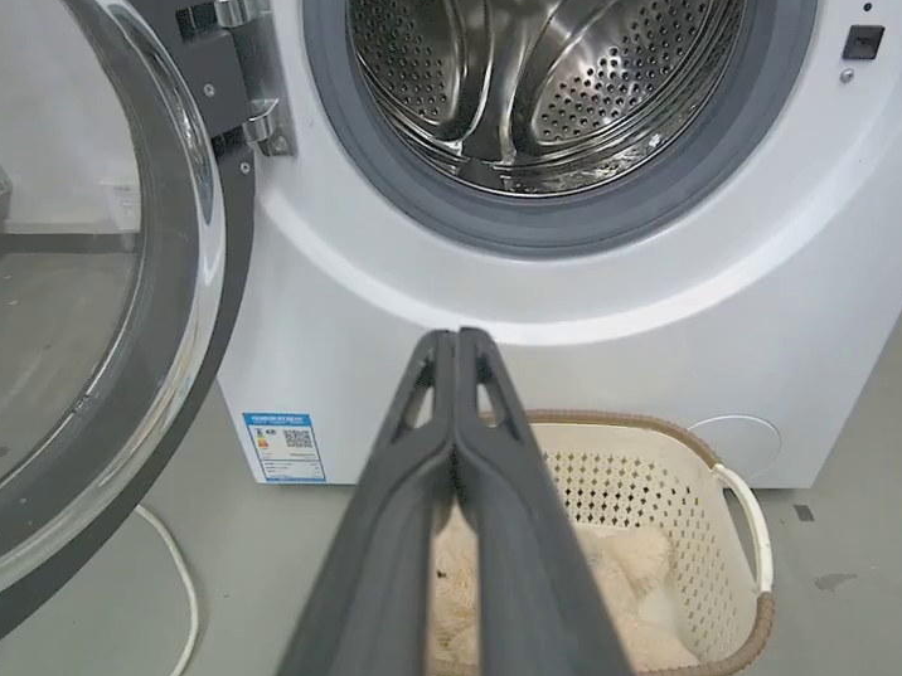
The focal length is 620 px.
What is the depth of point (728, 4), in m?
0.422
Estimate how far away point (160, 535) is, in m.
0.666
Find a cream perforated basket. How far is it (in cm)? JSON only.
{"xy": [641, 476], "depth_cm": 59.9}
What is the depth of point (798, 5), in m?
0.388
